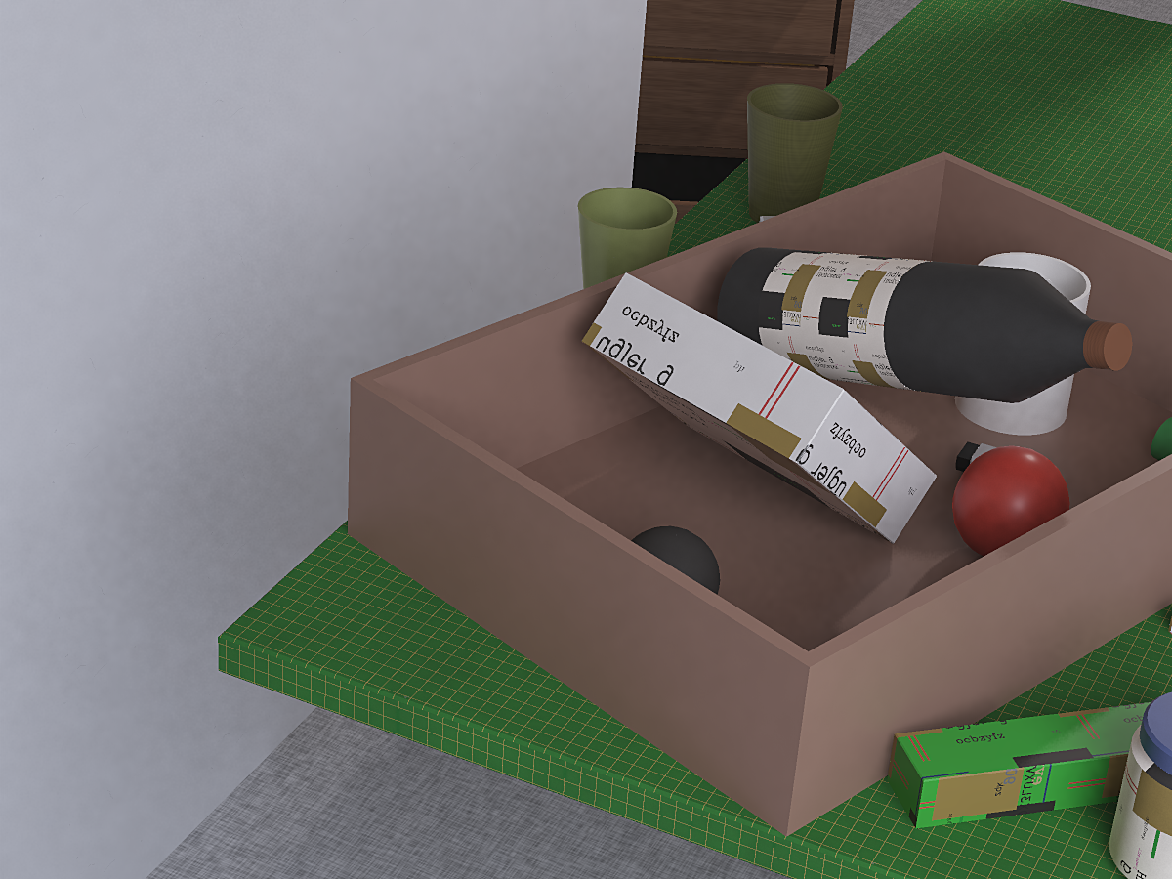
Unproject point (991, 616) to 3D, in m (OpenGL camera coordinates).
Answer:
(0.243, -0.106, -1.508)

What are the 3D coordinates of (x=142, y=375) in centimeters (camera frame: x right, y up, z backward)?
(-36.9, 5.3, -209.4)

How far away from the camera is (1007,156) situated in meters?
2.287

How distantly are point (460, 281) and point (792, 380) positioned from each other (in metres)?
1.054

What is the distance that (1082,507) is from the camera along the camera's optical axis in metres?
1.546

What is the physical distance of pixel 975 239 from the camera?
1.984 m

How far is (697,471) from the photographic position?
177.7 cm

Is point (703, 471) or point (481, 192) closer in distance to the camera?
point (703, 471)

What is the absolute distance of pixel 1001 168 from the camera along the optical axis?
2.264 meters

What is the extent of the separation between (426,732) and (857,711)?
0.270m

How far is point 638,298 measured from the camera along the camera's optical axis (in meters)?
1.694

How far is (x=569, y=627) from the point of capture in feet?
5.034

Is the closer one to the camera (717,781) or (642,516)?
(717,781)

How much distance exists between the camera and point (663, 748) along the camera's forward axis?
4.934 feet

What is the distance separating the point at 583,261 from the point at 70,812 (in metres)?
0.688

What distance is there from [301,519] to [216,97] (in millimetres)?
510

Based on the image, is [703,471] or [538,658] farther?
[703,471]

